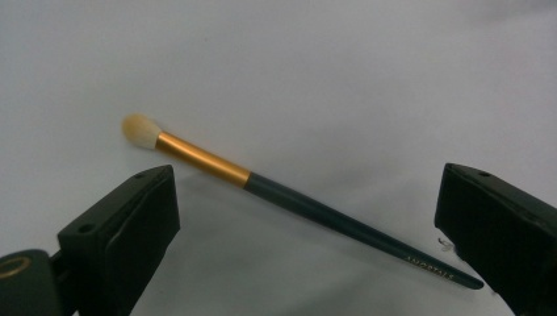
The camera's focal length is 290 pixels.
Input: Is the distance from the camera to point [175, 286] smaller than the distance from the camera to point [498, 99]? Return JSON.
Output: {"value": true}
Input: Which of point [524, 199] and point [314, 179] is the camera farther from? Return JSON.
Output: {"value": "point [314, 179]"}
Input: does point [497, 75] exceed 20cm in distance from the camera
Return JSON.
Output: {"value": false}
Input: Which has more distance from the camera: point [15, 46] or point [159, 192]? Return JSON.
Output: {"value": "point [15, 46]"}
Input: What is the Euclidean distance between point [498, 99] and point [15, 46] in centimeters? Return JSON.
Output: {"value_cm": 20.4}
